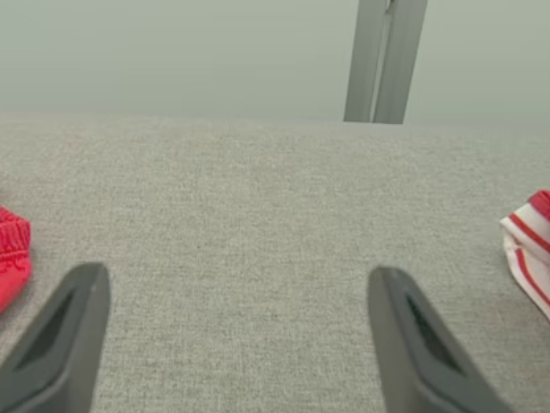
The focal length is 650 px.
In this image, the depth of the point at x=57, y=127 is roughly 19.2 in.
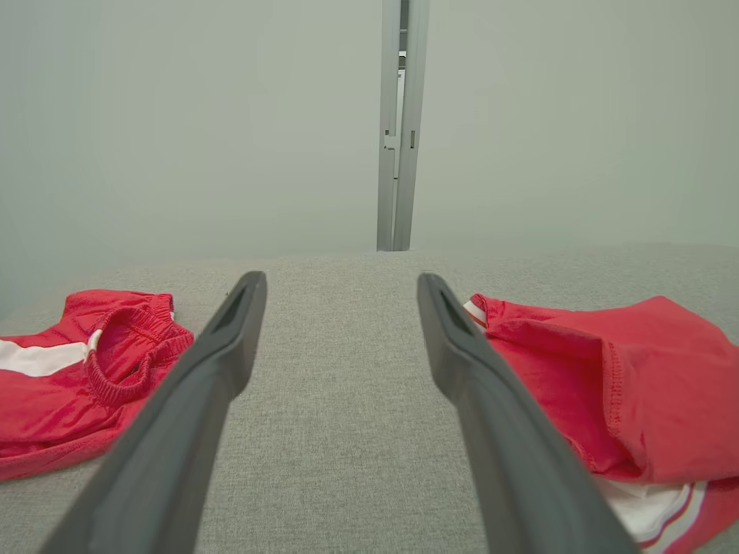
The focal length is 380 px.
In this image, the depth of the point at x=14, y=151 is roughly 26.3 in.
